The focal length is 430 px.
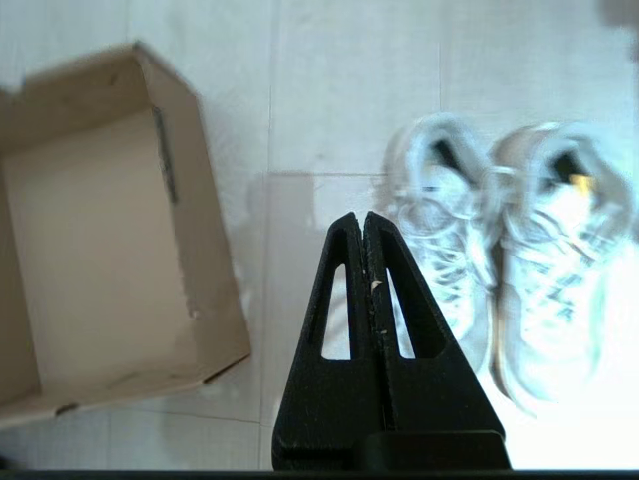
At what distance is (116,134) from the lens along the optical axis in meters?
0.564

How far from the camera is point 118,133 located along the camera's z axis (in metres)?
0.563

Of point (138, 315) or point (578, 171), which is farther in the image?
point (138, 315)

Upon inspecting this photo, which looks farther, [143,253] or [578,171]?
[143,253]

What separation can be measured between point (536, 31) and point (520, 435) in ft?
1.472

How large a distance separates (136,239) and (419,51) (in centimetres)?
41.9

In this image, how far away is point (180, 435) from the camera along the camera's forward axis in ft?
1.772

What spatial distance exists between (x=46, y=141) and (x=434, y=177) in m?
0.509

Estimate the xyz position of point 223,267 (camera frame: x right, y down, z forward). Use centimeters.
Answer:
(-11.0, 3.2, 50.2)

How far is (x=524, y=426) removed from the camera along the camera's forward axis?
0.465 m

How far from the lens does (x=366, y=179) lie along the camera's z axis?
0.513 meters

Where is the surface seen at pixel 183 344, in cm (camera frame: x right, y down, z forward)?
(-16.9, 13.0, 54.0)

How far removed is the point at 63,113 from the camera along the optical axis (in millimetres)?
519

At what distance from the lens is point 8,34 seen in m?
0.617

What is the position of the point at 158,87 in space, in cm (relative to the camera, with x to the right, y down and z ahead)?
(-16.3, -15.4, 43.8)

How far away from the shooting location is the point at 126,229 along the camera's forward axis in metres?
0.559

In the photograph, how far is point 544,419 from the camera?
0.462 m

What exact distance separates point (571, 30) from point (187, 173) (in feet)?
1.481

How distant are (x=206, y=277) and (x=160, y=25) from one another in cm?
35.5

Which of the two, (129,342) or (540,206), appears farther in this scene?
(129,342)

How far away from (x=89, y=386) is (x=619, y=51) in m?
0.738
